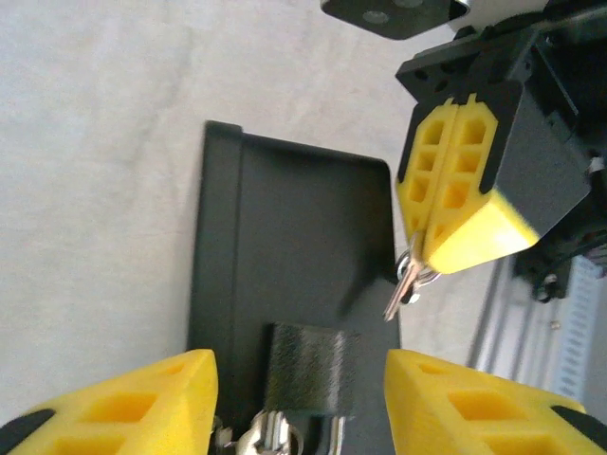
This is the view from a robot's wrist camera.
**Which is closer to where the photo was taken from, the point at (x=358, y=250) or the point at (x=561, y=259)?**
point at (x=358, y=250)

**Less than 22 cm from the camera: is that where the point at (x=508, y=65) is? Write 1 for yes and 0 for no.**
1

**What is the direct line distance between the point at (x=132, y=277) and the point at (x=561, y=259) (cm)? Leave out the unit.**
43.3

**please estimate depth for the point at (x=63, y=335)
(Unit: cm) Leave out the unit.**
26.1

**Is the point at (x=132, y=277) or the point at (x=430, y=166) the nearer one?**
point at (x=430, y=166)

